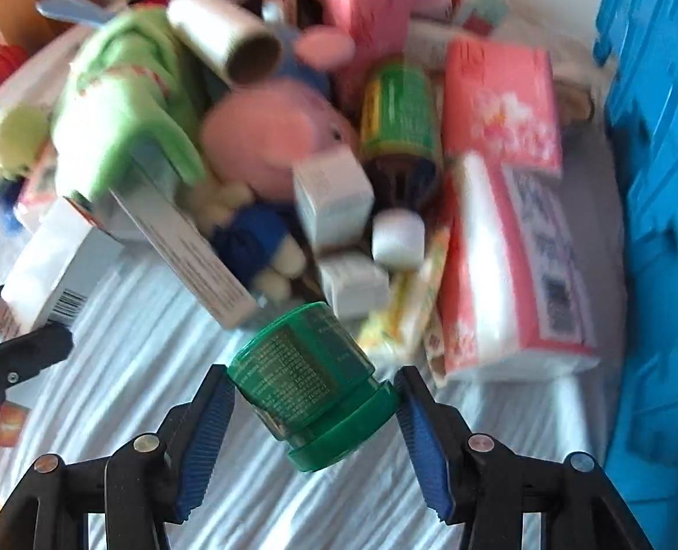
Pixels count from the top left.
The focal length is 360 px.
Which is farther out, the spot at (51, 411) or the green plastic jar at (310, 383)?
the spot at (51, 411)
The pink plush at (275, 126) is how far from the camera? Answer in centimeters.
16.3 centimeters
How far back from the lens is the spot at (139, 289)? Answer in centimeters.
20.9 centimeters
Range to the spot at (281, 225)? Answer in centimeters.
17.1 centimeters
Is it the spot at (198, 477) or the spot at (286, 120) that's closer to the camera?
the spot at (198, 477)
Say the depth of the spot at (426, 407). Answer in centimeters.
9.0 centimeters
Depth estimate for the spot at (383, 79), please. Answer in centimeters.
19.3 centimeters
